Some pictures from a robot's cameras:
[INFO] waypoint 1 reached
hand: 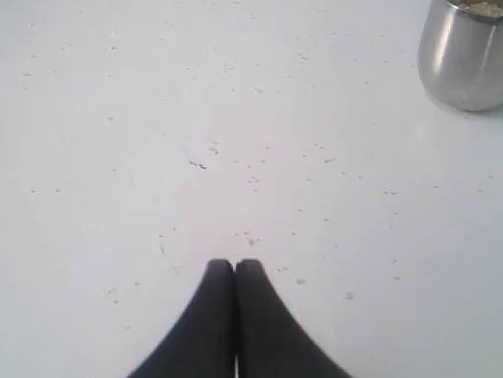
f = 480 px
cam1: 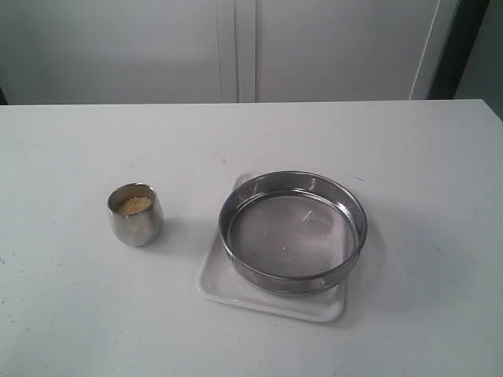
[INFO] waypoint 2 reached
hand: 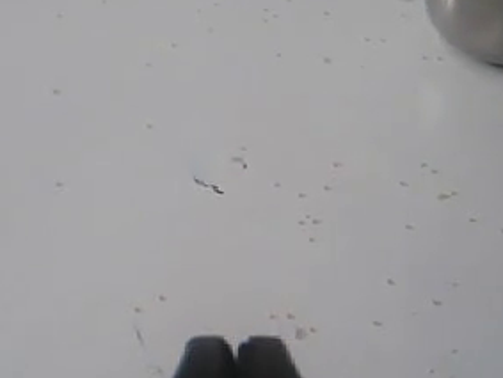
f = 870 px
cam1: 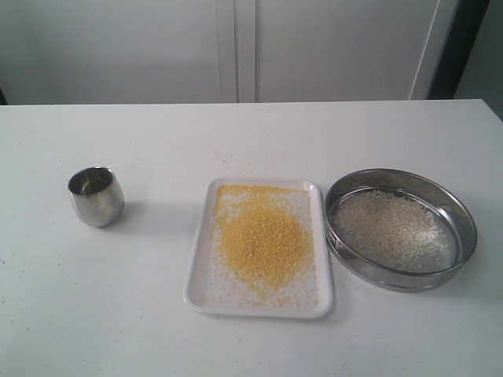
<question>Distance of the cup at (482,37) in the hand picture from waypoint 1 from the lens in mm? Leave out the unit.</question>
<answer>284</answer>
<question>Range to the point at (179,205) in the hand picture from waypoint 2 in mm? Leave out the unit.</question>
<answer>320</answer>
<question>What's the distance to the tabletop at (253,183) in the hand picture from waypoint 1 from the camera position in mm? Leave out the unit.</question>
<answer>302</answer>
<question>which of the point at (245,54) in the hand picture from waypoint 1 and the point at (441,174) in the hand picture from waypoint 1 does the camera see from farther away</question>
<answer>point at (245,54) in the hand picture from waypoint 1</answer>
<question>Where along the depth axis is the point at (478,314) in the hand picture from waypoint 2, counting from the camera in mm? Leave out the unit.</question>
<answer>280</answer>
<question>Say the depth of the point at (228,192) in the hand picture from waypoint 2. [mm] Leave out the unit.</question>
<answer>323</answer>
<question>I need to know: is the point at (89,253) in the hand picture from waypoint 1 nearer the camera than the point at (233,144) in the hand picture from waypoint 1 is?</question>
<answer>Yes</answer>
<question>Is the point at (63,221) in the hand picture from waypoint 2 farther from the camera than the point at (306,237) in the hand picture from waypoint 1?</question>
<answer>Yes</answer>
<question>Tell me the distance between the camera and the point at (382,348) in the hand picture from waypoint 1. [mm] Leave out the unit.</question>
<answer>226</answer>
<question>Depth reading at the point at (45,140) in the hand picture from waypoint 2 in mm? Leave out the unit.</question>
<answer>350</answer>
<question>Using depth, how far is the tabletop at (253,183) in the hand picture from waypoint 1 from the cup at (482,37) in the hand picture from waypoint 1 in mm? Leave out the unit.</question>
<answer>158</answer>
